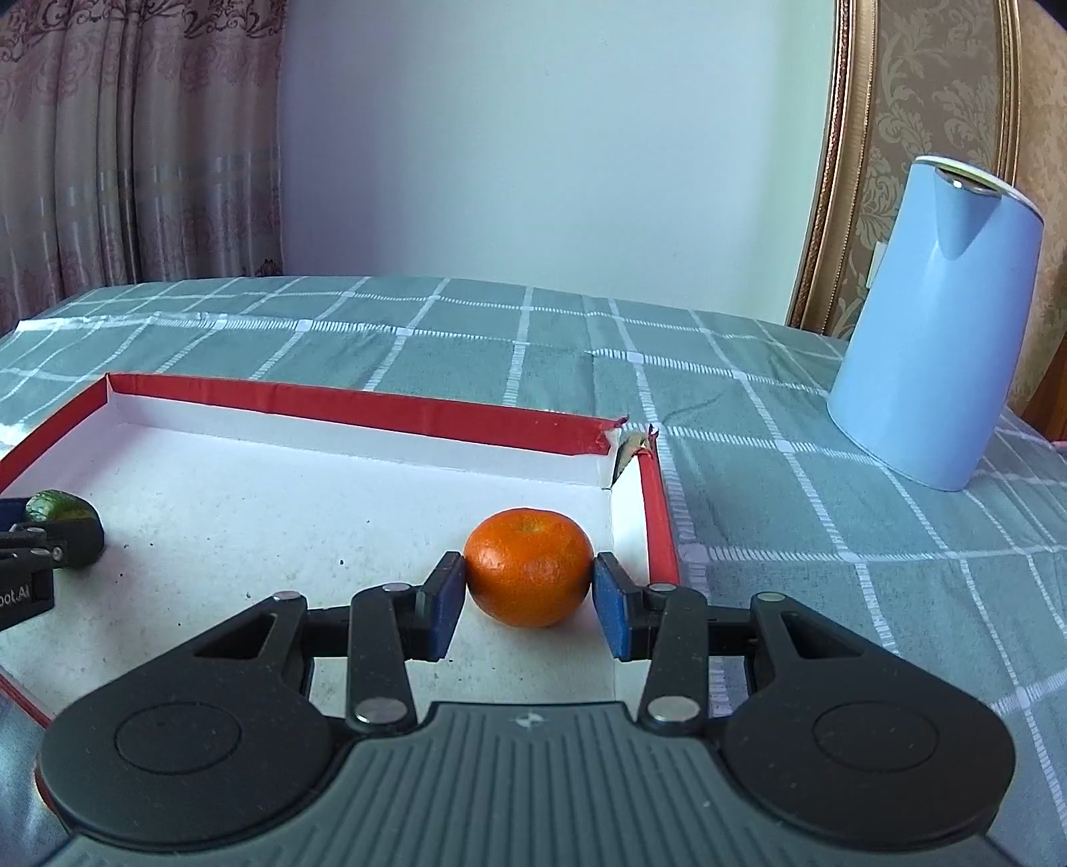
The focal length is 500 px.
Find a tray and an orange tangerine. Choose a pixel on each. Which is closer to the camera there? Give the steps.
Tray: pixel (663, 521), depth ≈ 17.5 cm
Orange tangerine: pixel (529, 567), depth ≈ 13.3 cm
Depths: 13.3 < 17.5
Closer: orange tangerine
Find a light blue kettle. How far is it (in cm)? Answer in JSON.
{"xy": [934, 320], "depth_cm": 24.7}
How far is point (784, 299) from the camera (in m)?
0.848
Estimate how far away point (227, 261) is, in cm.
101.7
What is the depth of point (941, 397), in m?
0.255
